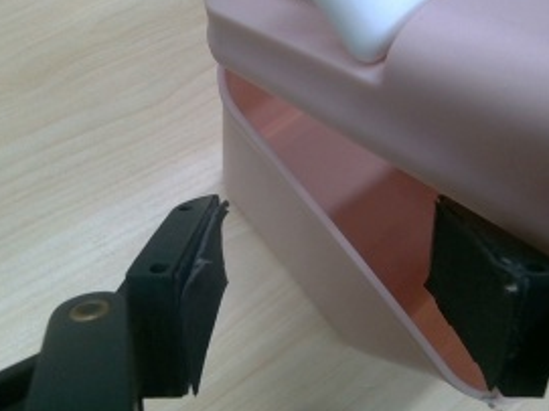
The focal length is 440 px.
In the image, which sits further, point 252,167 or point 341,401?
point 341,401

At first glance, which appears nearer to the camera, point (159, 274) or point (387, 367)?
point (159, 274)

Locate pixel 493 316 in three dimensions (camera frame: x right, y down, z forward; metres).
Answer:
(0.038, 0.019, 0.076)

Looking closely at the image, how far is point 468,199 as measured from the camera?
0.268 feet

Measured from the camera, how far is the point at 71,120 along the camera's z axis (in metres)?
0.27

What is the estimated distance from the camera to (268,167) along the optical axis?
0.18 m

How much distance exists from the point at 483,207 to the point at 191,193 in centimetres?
20.9

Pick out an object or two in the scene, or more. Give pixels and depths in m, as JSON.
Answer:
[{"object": "lid", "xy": [545, 110], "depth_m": 0.064}, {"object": "box wall", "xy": [292, 221], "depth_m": 0.196}]

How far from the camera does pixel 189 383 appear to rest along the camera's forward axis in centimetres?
8.0

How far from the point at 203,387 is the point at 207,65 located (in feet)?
0.65

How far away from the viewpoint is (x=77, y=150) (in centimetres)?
26.5

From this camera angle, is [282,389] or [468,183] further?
[282,389]

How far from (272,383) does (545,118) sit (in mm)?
221

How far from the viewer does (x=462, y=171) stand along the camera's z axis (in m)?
0.08

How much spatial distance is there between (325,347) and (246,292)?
0.06 metres

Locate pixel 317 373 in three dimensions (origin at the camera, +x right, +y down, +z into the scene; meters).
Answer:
(0.025, 0.097, 0.254)

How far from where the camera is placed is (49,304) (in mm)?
243

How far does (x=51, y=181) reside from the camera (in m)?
0.26
